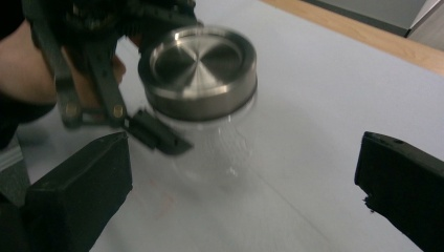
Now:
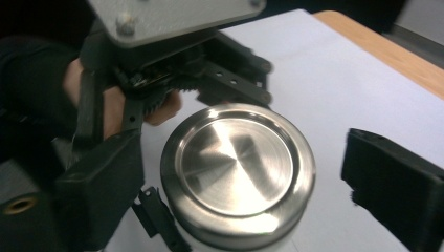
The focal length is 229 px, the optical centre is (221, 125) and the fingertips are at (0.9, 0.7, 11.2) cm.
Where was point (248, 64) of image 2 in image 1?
[176, 3]
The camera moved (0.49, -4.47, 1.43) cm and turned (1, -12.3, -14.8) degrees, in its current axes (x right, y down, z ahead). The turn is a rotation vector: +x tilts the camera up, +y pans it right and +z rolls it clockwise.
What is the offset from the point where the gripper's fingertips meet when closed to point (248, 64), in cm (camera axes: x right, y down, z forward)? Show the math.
Same point in image 1: (176, 3)
Lens distortion: small
Without the rotation = (176, 3) rotated by (-1, 12.3, 14.8) degrees = (257, 8)
Parallax in y = 8 - 64 = -56 px
Pixels from centre = 8 - 125 = -117 px
Depth = (focal length × move down - pixels from centre × move ahead) / parallax = (229 × (-4.47) - (-117) × 1.43) / (-56) = (-1023.63 - (-167.31)) / (-56) = -856.32 / (-56) = 15.3 cm
Right of the camera = (x - centre x) × depth / focal length = (248 - 221) × 15.3 / 229 = 1.8 cm
Down from the camera = (y - centre y) × depth / focal length = (64 - 125) × 15.3 / 229 = -4.1 cm
From the fingertips = (right, down, depth) - fingertips = (1.8, -4.1, 15.3) - (0.9, 0.7, 11.2) = (0.9, -4.8, 4.1) cm
Would closing now pinch that exact spot? no
